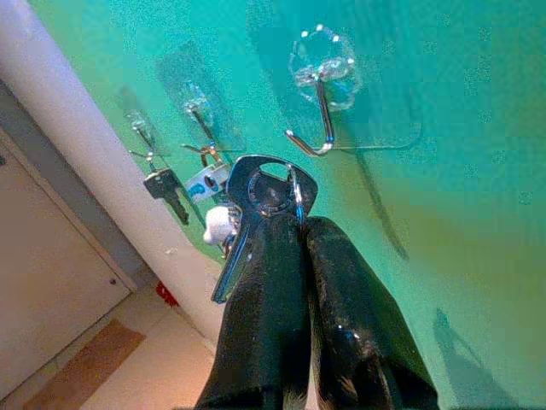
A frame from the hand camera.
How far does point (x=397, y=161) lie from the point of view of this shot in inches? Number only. 4.4
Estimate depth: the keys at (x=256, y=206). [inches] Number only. 4.4
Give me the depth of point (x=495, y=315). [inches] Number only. 4.8
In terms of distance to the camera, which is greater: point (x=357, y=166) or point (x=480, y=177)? point (x=357, y=166)
